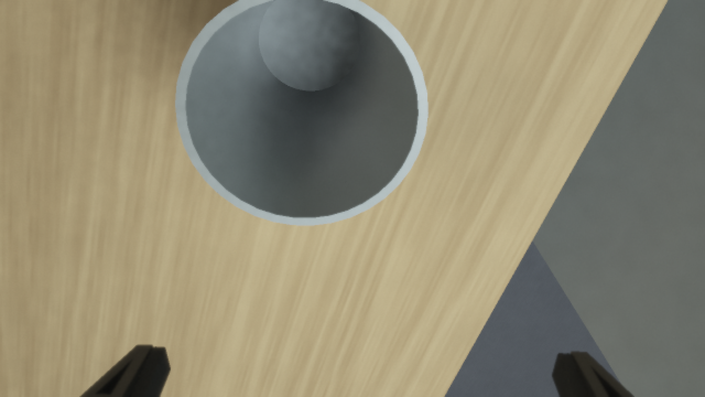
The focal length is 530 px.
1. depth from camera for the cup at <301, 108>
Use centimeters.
Around 24.6 cm.
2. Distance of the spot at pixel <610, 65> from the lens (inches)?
It's 10.6 in away.
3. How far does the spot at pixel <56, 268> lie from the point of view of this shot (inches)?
Its depth is about 12.3 in.
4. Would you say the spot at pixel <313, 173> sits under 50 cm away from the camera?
Yes.
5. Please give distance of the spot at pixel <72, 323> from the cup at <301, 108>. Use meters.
0.212 m or so.
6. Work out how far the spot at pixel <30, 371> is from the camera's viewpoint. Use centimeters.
I'd estimate 35.0 cm.
